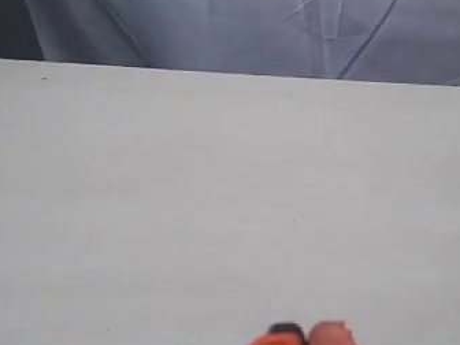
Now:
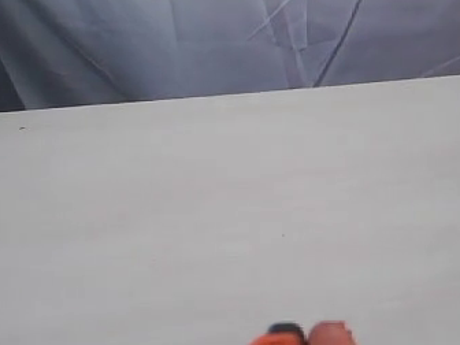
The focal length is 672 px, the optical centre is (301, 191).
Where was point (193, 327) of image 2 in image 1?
[197, 299]
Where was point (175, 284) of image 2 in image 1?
[184, 253]
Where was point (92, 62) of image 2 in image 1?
[120, 23]
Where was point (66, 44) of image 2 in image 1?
[96, 1]
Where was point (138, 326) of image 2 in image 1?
[143, 290]
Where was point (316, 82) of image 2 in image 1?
[341, 75]
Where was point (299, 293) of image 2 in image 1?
[305, 280]
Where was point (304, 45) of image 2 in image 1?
[333, 36]
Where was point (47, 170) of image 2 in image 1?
[66, 123]
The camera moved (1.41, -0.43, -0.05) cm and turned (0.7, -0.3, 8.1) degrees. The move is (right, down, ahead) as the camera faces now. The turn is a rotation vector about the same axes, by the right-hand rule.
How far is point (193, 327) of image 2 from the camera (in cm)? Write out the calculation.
Same point in image 1: (197, 299)
Lens distortion: small
Without the rotation = (197, 299) rotated by (-0.7, 0.3, -8.1) degrees = (217, 321)
Disparity in x = 217 - 193 = 24 px
Pixels from centre = 217 - 301 = -84 px
Depth = (focal length * move right - pixels from centre * move ahead) / disparity = (672 * 1.41 - (-84) * (-0.05)) / 24 = (947.52 - 4.2) / 24 = 943.32 / 24 = 39.3 cm
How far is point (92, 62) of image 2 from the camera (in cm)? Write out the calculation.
Same point in image 1: (120, 23)
Lens distortion: small
Without the rotation = (120, 23) rotated by (-0.7, 0.3, -8.1) degrees = (103, 59)
Disparity in x = 103 - 92 = 11 px
Pixels from centre = 103 - 301 = -198 px
Depth = (focal length * move right - pixels from centre * move ahead) / disparity = (672 * 1.41 - (-198) * (-0.05)) / 11 = (947.52 - 9.9) / 11 = 937.62 / 11 = 85.2 cm
